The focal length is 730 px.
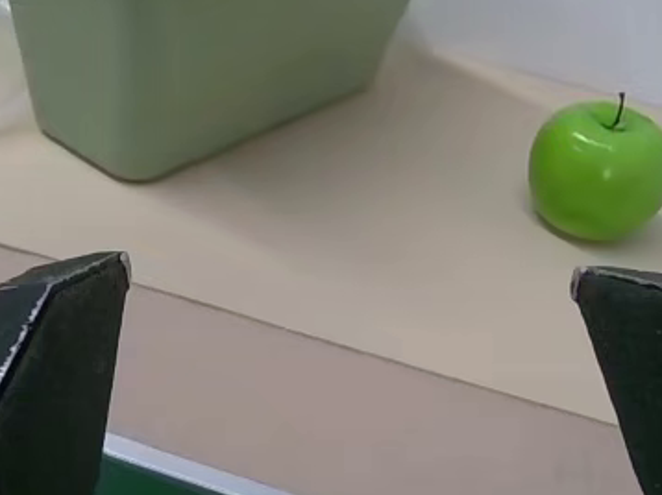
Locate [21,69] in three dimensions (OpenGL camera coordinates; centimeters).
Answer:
(-19.0, 10.9, -43.8)

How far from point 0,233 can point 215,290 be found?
104 millimetres

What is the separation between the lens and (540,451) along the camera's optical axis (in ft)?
0.924

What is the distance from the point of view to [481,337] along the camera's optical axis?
329 millimetres

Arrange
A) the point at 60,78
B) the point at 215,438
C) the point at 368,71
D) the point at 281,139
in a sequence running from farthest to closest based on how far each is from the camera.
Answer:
the point at 368,71 → the point at 281,139 → the point at 60,78 → the point at 215,438

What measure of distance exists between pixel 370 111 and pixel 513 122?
103 millimetres

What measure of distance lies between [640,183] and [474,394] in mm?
154

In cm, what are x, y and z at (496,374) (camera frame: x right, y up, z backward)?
(7.0, -5.3, -31.1)

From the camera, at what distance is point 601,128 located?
387 mm

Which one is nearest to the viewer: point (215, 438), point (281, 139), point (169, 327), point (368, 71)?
point (215, 438)

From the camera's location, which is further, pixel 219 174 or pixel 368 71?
pixel 368 71

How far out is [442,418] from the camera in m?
0.287

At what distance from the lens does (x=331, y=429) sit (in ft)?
0.896

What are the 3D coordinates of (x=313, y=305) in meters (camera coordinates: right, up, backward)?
(-0.008, -0.026, -0.327)

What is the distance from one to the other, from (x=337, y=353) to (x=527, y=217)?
0.164m

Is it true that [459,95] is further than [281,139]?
Yes

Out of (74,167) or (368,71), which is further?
(368,71)

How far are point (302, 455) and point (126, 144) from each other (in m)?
0.184

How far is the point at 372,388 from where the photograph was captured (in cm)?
29.3

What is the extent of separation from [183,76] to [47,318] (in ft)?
0.947

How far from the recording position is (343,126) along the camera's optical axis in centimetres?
46.9

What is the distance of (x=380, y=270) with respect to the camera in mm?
356

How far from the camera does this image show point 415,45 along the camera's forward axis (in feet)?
1.941
